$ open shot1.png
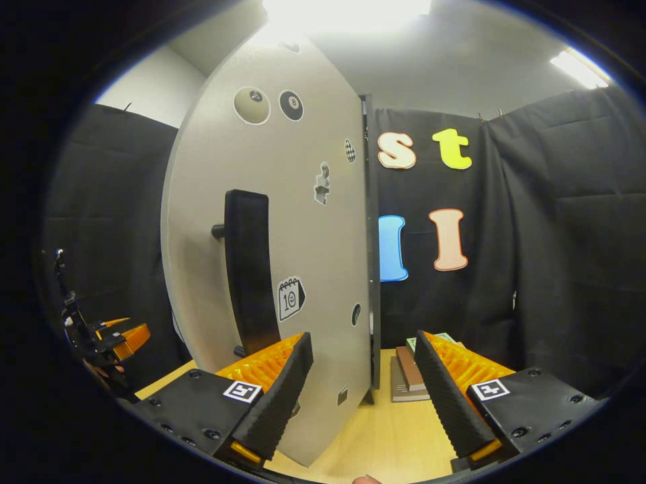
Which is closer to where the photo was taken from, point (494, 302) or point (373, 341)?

point (373, 341)

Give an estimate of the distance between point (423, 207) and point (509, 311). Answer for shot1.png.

~61.9 cm

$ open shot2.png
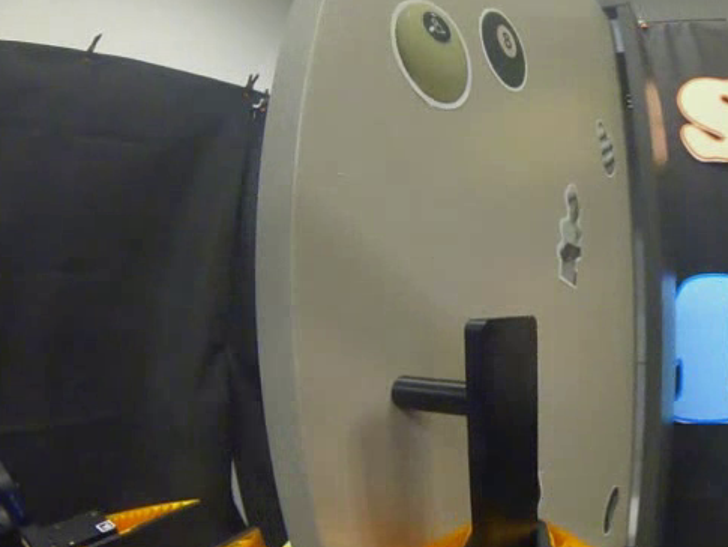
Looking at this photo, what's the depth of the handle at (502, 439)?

~10.9 cm

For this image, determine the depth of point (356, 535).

~11.8 cm

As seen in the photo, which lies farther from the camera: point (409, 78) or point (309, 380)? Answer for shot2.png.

point (409, 78)

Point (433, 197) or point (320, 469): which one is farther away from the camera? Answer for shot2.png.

point (433, 197)

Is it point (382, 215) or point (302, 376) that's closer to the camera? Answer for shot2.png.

point (302, 376)

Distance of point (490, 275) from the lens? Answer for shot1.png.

~66.5 cm

